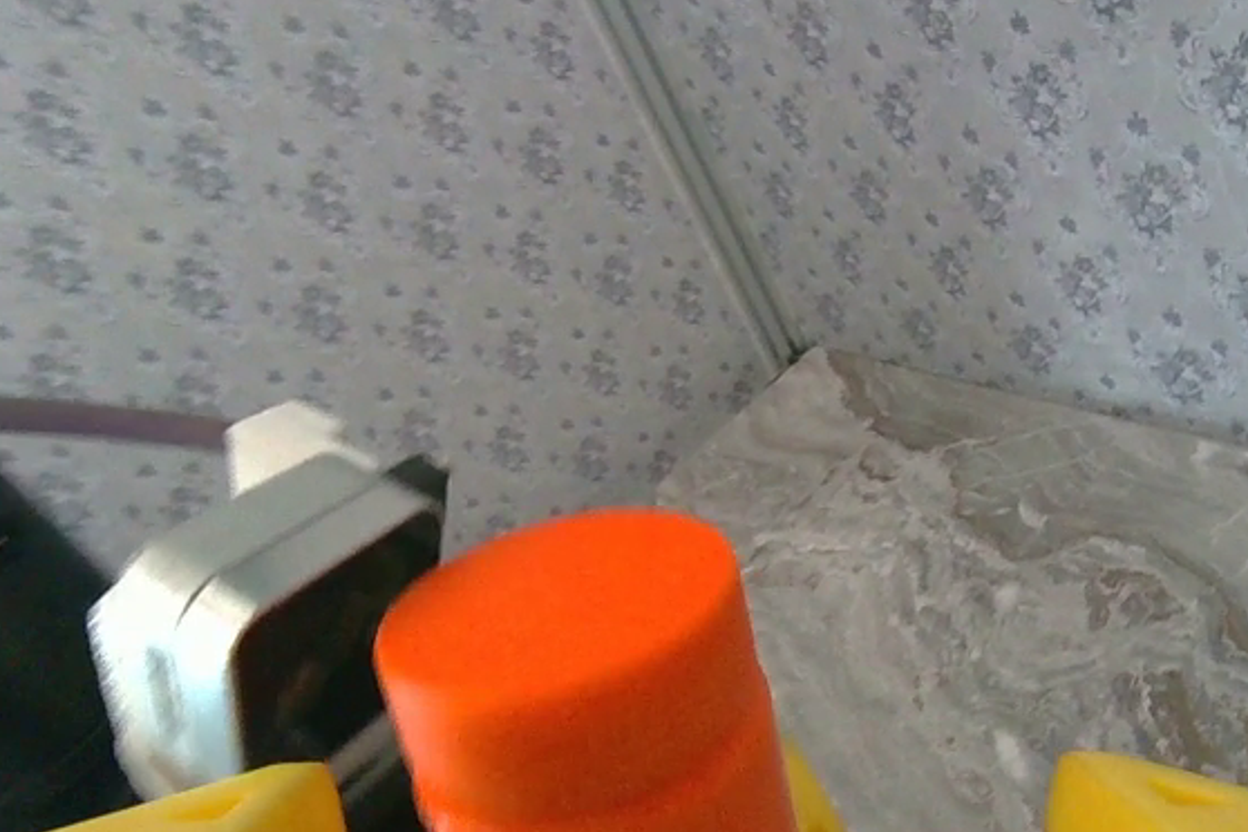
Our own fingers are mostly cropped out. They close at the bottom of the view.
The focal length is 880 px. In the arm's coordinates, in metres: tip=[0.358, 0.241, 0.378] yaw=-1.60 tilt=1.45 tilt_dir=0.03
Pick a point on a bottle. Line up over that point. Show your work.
Bottle: pixel (596, 763)
Spot straight below the gripper: below the picture
Offset right in the picture ≈ -0.010 m
Offset up in the picture ≈ 0.006 m
Picture right, in the arm's axes = (cos(yaw), sin(yaw)) = (cos(-1.60), sin(-1.60)) = (-0.029, -1.000)
Picture up, in the arm's axes = (-sin(yaw), cos(yaw)) = (1.000, -0.029)
Move = offset right × picture right + offset up × picture up = -0.010 × (-0.029, -1.000) + 0.006 × (1.000, -0.029) = (0.006, 0.010) m
New position = tip + move = (0.358, 0.241) + (0.006, 0.010) = (0.364, 0.251) m
Length of the move = √(0.006² + 0.010²) = 0.012 m
Lined up before moving (within 0.02 m)? 0.012 < 0.02, so yes
